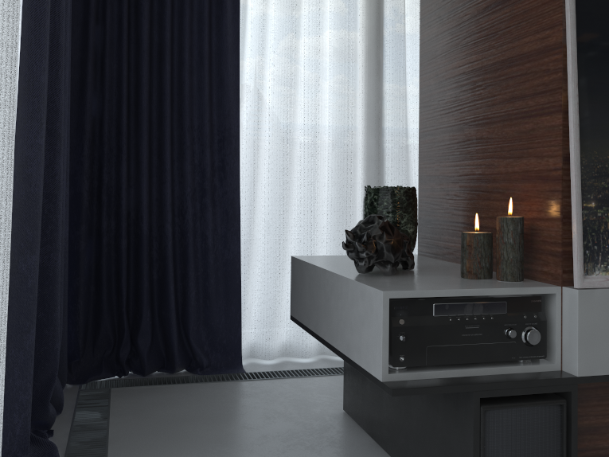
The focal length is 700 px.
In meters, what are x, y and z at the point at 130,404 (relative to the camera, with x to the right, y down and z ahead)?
(-0.57, 0.58, 2.38)

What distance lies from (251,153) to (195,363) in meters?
0.87

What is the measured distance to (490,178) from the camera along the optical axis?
6.15ft

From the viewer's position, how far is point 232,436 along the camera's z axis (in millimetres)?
2090

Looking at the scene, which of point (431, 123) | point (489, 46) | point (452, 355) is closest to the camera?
point (452, 355)

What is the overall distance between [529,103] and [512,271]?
0.41 metres

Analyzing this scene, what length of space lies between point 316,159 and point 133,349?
106 cm

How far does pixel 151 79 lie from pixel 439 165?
1.23 m

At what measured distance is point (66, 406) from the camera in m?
2.36

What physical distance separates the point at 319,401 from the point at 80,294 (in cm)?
98

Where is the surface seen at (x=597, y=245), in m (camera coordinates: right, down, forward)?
(0.65, 0.04, 1.56)

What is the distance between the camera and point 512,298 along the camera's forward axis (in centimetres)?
157

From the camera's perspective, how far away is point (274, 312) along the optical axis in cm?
294

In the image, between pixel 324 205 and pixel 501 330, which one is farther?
pixel 324 205

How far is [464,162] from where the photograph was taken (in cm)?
202

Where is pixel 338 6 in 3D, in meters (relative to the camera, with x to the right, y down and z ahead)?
(0.15, -0.96, 2.98)

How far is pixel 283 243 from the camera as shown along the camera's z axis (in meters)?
2.94

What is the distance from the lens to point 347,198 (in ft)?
9.80

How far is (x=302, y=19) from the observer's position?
9.69ft

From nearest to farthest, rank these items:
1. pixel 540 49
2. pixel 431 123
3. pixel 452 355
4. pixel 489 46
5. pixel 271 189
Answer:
pixel 452 355 → pixel 540 49 → pixel 489 46 → pixel 431 123 → pixel 271 189

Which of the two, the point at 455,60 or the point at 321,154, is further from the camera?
the point at 321,154

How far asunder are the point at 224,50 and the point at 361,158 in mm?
762

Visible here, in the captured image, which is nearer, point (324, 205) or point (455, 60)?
point (455, 60)
